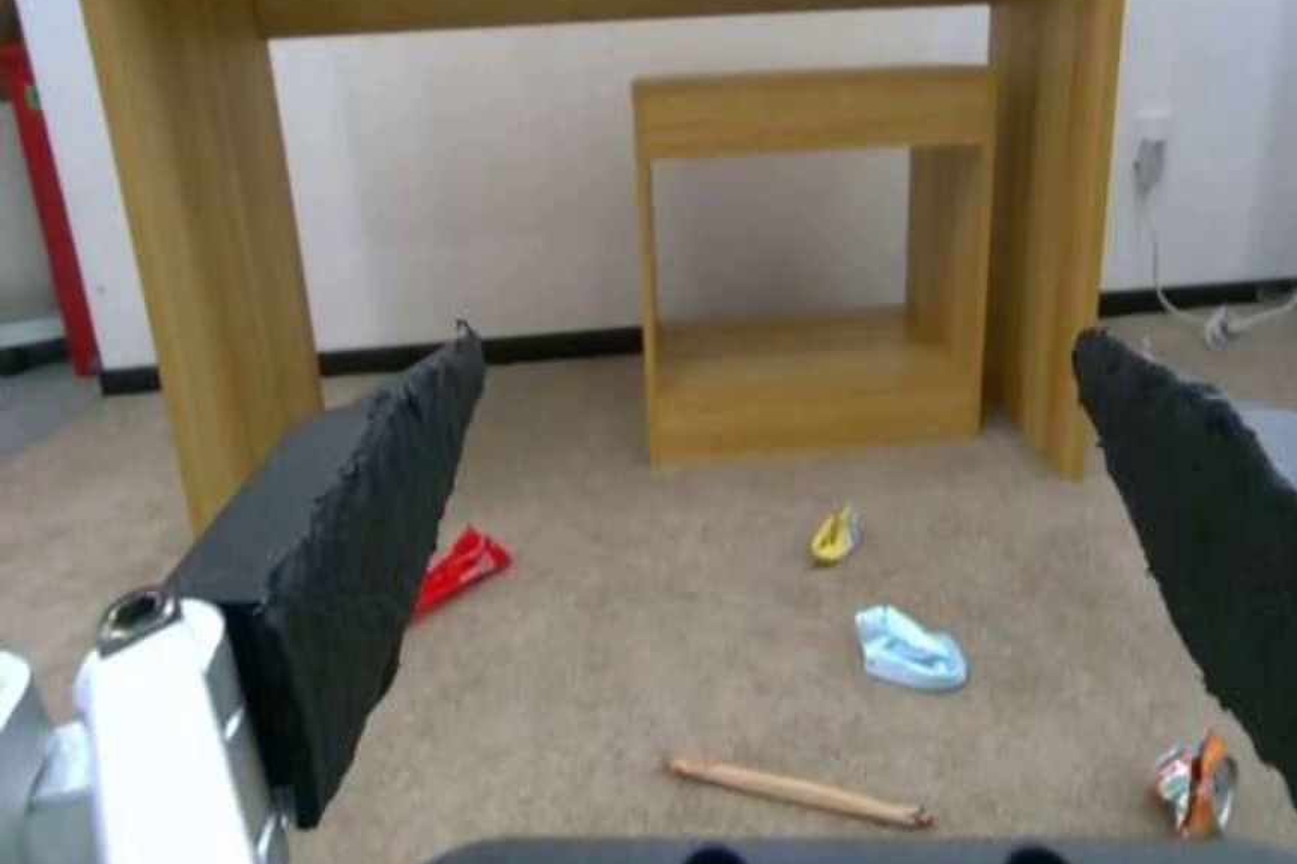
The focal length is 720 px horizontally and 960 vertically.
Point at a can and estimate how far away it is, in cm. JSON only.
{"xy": [1193, 784], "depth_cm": 62.3}
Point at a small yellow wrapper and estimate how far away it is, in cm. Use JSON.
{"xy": [838, 535], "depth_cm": 100.2}
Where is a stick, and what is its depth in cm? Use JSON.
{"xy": [798, 790], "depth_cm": 68.0}
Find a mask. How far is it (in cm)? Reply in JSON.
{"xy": [906, 649], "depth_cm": 79.7}
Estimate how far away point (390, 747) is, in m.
0.757
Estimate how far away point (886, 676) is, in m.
0.804
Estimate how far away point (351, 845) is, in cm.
66.4
